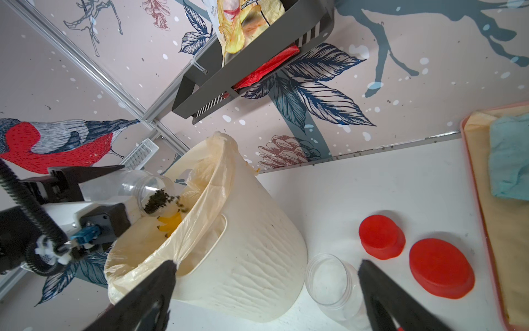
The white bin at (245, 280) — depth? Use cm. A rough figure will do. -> About 29 centimeters.
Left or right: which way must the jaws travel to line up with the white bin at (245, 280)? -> Left, that's it.
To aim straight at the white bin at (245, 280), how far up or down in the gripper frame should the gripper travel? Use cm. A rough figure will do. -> Approximately 19 centimeters down.
